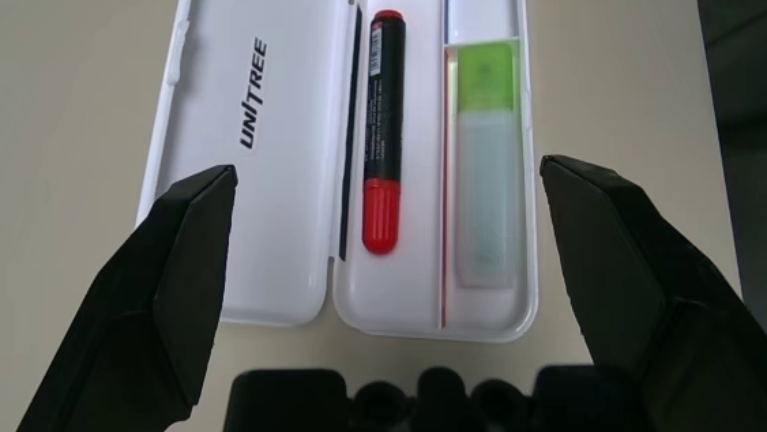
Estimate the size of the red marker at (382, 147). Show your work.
Real size ≈ 12.4 cm
Edges: (379, 254), (388, 10)
Apparent size = √((388 - 379)² + (254 - 10)²) = 244 px
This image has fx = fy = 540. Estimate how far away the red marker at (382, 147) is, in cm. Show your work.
Depth = focal length × real size / apparent size = 540 × 12.4 / 244 = 27.4 cm
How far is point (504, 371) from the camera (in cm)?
21.8
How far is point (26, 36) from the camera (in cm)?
37.1
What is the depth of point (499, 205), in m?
0.238
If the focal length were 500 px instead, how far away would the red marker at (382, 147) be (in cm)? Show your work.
Depth = focal length × real size / apparent size = 500 × 12.4 / 244 = 25.4 cm
